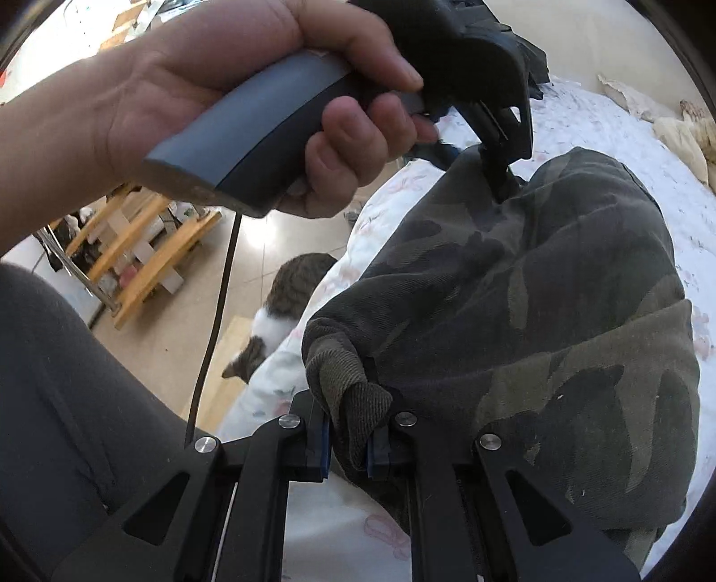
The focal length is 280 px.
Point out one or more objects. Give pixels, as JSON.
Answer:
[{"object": "camouflage pants", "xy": [537, 314]}, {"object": "cat", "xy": [287, 287]}]

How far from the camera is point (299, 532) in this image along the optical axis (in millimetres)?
122

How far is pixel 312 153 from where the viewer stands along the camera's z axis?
75mm
